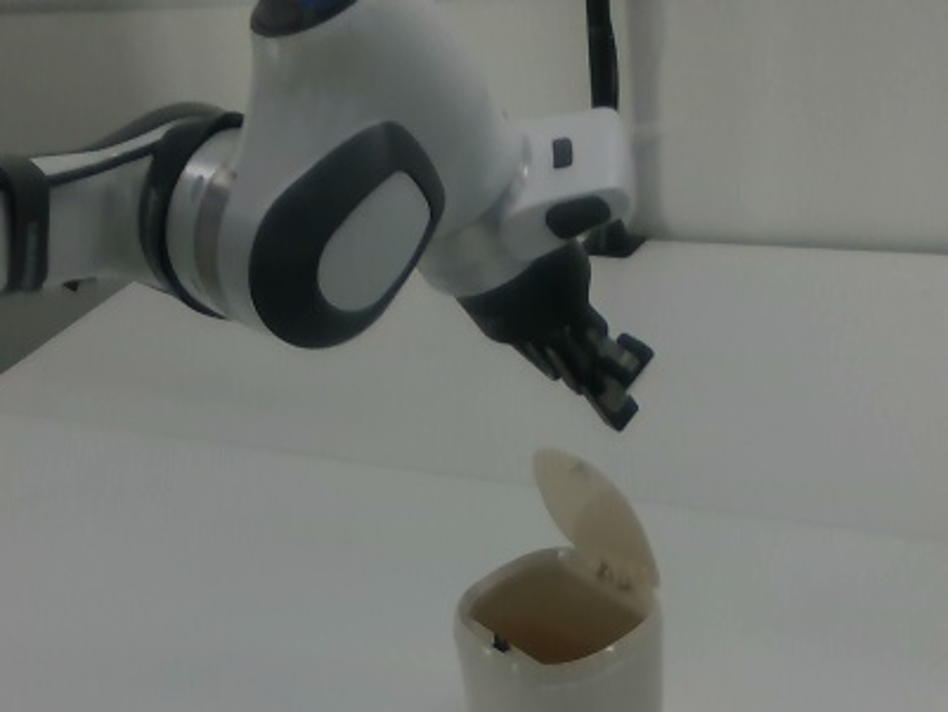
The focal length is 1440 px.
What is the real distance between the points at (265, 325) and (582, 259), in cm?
21.4
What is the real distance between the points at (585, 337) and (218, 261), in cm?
23.7
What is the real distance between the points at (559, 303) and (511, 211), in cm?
8.0
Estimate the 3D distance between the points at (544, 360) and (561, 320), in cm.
6.6
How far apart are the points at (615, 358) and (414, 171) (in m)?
0.194
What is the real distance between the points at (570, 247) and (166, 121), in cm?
22.7
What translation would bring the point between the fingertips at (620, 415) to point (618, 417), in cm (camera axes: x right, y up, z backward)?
-0.4, -0.3, 1.7
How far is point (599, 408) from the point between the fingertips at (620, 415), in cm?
2.8
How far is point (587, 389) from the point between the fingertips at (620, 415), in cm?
5.5
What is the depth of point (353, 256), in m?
0.671
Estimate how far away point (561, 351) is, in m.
0.837
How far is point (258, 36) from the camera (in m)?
0.665
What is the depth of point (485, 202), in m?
0.730
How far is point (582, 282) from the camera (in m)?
0.804
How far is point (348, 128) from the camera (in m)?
0.664
